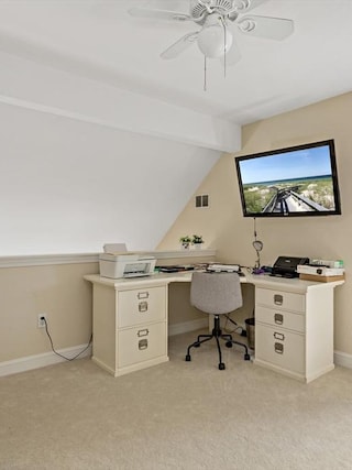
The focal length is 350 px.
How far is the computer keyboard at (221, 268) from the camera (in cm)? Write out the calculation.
Edge pixels: (206, 268), (240, 268)
Physical size ≈ 33.8 cm
Size in pixels = 240 - 206 = 34 px
Distance from the camera = focal length * physical size / size in pixels = 350 * 33.8 / 34 = 347.9 cm
